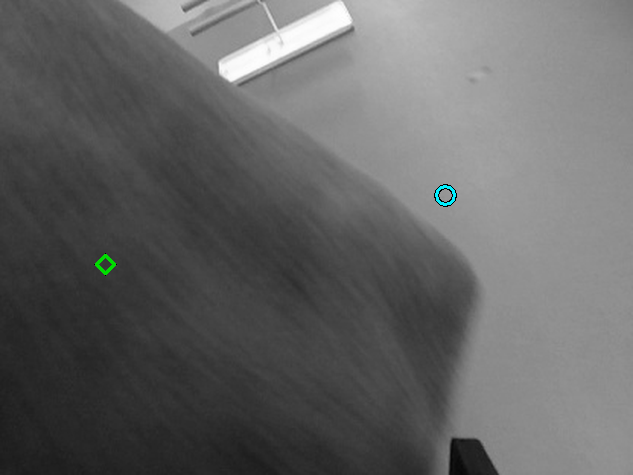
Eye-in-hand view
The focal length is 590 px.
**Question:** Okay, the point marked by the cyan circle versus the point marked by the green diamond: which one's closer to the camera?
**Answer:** The point marked by the green diamond.

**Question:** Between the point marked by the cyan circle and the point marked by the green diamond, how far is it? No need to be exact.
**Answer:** Approx. 49 cm.

